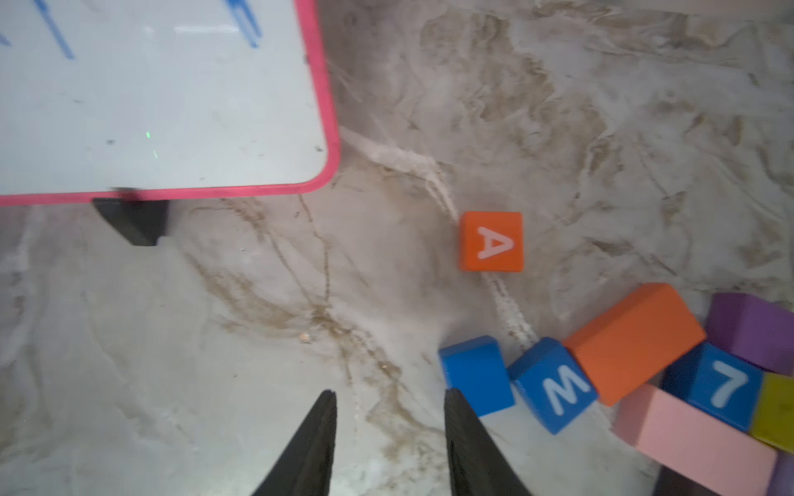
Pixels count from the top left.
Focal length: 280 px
<question>Is the block near (649, 329) right of the gripper or left of it? Answer in a sentence.</question>
<answer>For the block near (649, 329), it's right.</answer>
<question>Give me the in-plane correction for aiming the gripper at the pink-framed whiteboard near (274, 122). Give it in centimetres. Reply in plain English.</question>
<answer>Needs 4.9 cm to the left and 7.9 cm up to point at the pink-framed whiteboard.</answer>
<question>how much further does the gripper need to advance to be level with the cube near (555, 388)
Give it in centimetres. Tell me briefly.</question>
<answer>Close to 2.9 cm.</answer>
<question>is the gripper right of the cube near (555, 388)</question>
<answer>nope</answer>
